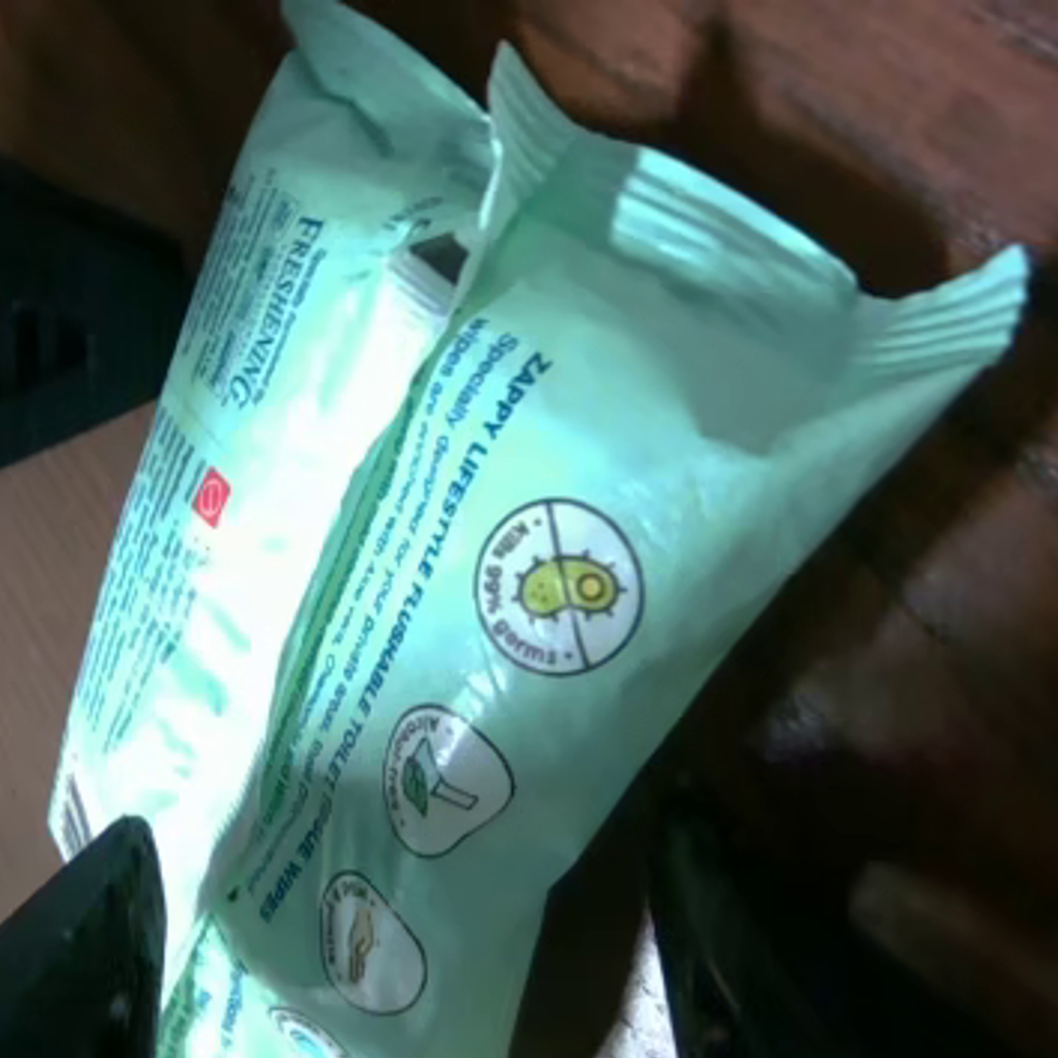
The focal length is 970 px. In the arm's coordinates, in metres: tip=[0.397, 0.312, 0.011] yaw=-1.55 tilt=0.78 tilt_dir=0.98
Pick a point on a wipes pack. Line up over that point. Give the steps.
Wipes pack: pixel (664, 393)
Where the gripper would land: (383, 889)
Error right in the picture ≈ 0.029 m
Error up in the picture ≈ 0.046 m
Picture right, in the arm's axes = (cos(yaw), sin(yaw)) = (cos(-1.55), sin(-1.55)) = (0.021, -1.000)
Picture up, in the arm's axes = (-sin(yaw), cos(yaw)) = (1.000, 0.021)
Move = error right × picture right + error up × picture up = 0.029 × (0.021, -1.000) + 0.046 × (1.000, 0.021) = (0.047, -0.028) m
New position = tip + move = (0.397, 0.312) + (0.047, -0.028) = (0.444, 0.284) m
Length of the move = √(0.047² + (-0.028)²) = 0.055 m
Lined up to begin with (within 0.02 m)? 0.055 ≥ 0.02, so no
